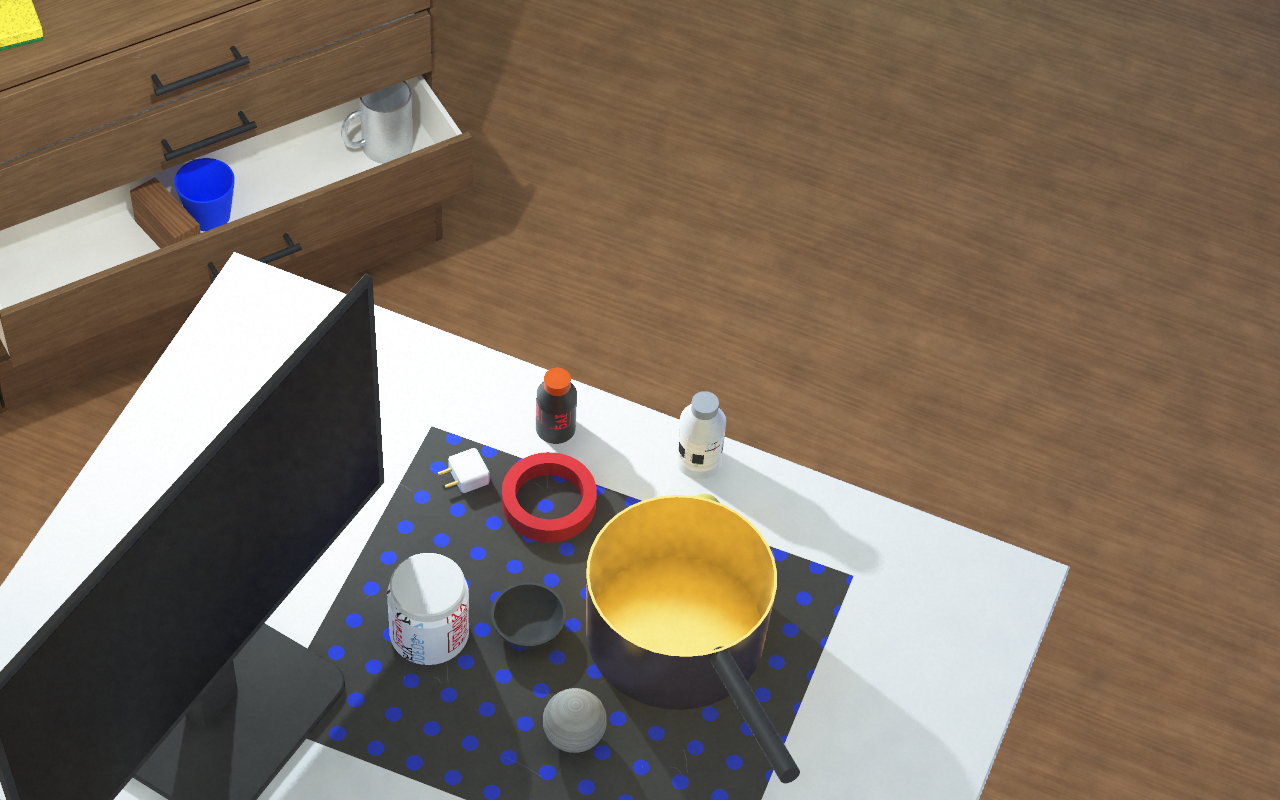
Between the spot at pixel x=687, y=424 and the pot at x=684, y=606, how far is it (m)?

About 0.20 meters.

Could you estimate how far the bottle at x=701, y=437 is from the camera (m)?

About 2.80 meters.

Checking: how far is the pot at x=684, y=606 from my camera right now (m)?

About 2.75 meters.

